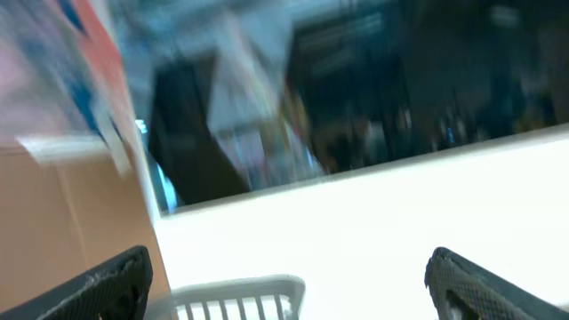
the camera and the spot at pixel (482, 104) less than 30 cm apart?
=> No.
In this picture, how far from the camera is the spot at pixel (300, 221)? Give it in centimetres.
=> 74.0 cm.
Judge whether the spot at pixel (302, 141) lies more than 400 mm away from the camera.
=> Yes.
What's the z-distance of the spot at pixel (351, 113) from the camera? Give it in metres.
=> 0.737 m.
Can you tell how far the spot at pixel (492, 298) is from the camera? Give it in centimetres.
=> 6.4 cm.
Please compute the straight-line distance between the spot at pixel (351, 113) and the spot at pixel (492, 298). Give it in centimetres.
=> 70.0 cm.
